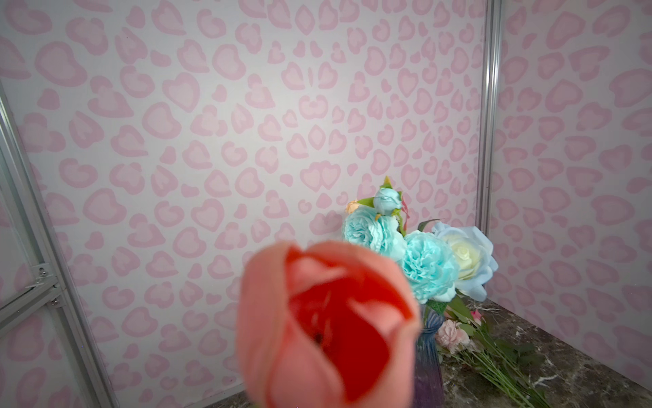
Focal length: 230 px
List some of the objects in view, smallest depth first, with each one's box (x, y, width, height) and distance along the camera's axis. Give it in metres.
light blue rose: [373, 188, 29, 28], 0.213 m
light blue rose: [402, 231, 57, 73], 0.235 m
light blue rose: [342, 205, 64, 56], 0.251 m
light blue rose: [432, 223, 66, 78], 0.273 m

